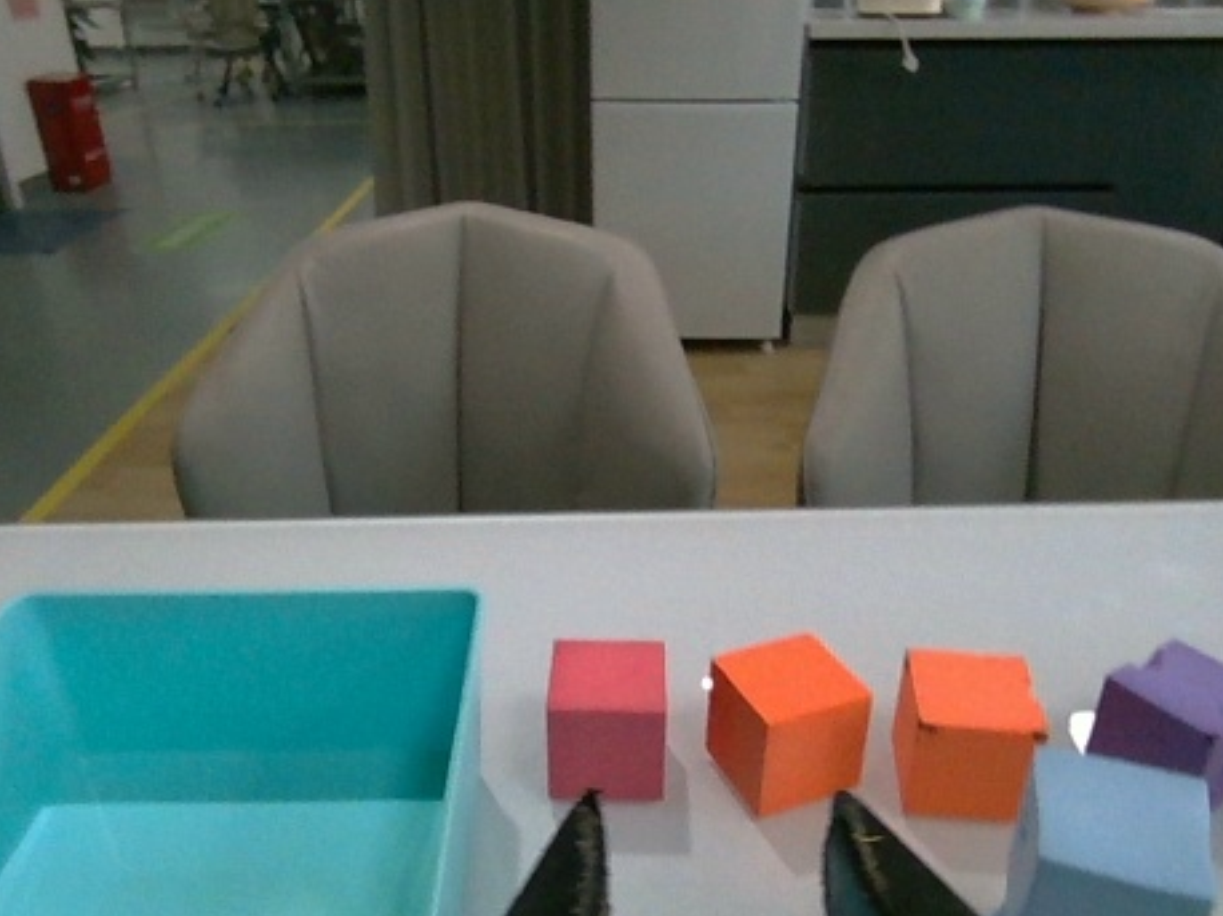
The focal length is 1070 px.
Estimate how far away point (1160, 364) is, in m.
0.971
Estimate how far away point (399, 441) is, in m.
1.008
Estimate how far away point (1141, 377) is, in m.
0.976
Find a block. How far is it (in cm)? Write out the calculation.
Pixel: (789, 711)
Opposite edges: (709, 745), (871, 698)
Size in the image = sqrt((871 - 709)**2 + (745 - 698)**2) = 169 px
Physical size ~ 8.7 cm
Distance = focal length * physical size / size in the image = 1070 * 8.7 / 169 = 55.1 cm
